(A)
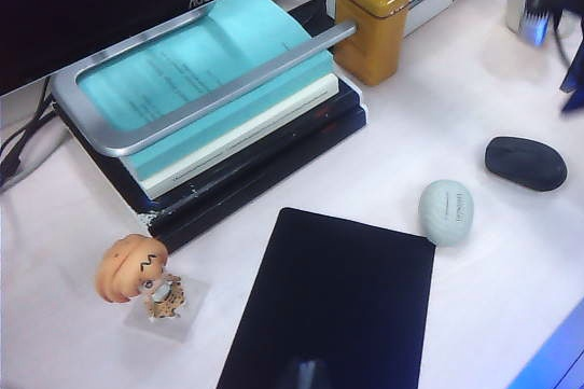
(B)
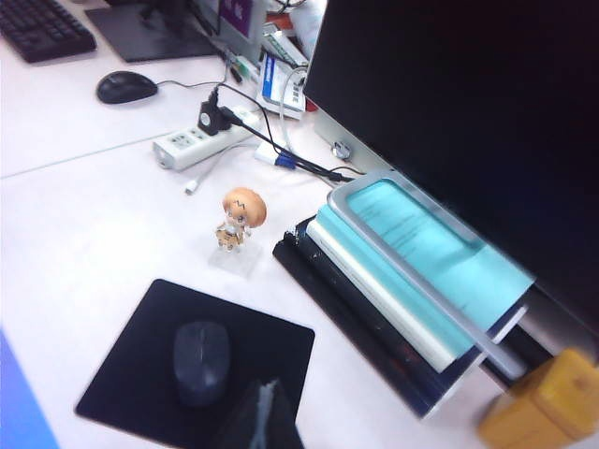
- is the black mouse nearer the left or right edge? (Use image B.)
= left
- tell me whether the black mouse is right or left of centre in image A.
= right
